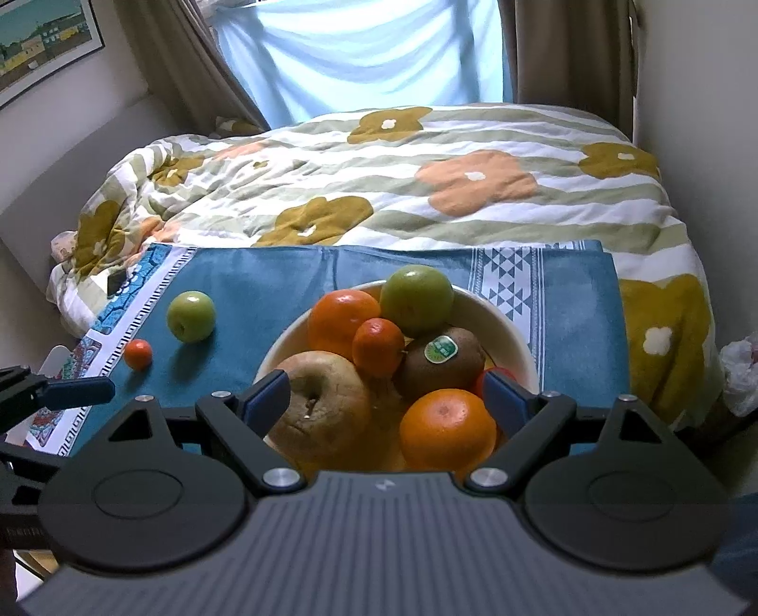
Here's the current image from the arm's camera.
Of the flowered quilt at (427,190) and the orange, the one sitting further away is the flowered quilt.
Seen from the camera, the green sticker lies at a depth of 227 mm.
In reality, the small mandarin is 33 mm wide.
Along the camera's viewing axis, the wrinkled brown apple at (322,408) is 194 mm out.
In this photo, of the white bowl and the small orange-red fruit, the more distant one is the small orange-red fruit.
